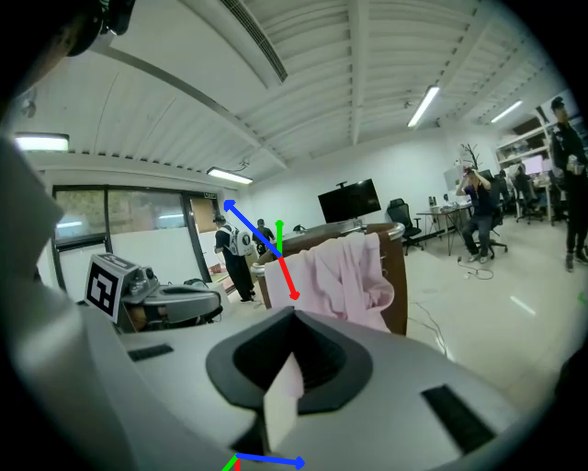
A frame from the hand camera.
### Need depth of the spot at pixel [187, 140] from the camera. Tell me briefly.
Roughly 1.67 m from the viewpoint.

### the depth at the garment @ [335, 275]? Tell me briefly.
Maybe 0.27 m.

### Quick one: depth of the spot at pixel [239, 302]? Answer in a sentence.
The spot at pixel [239, 302] sits about 2.63 m away.

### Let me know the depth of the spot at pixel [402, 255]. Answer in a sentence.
It's about 0.30 m away.

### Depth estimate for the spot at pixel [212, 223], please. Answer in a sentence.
It's roughly 3.27 m from the lens.

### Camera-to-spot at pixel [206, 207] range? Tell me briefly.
3.23 m or so.

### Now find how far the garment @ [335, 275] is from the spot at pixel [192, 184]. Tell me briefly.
~3.70 m

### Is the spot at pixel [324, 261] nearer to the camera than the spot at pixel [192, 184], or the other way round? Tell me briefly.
Should be the spot at pixel [324, 261].

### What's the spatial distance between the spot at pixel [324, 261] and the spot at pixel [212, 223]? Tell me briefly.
roughly 3.69 m

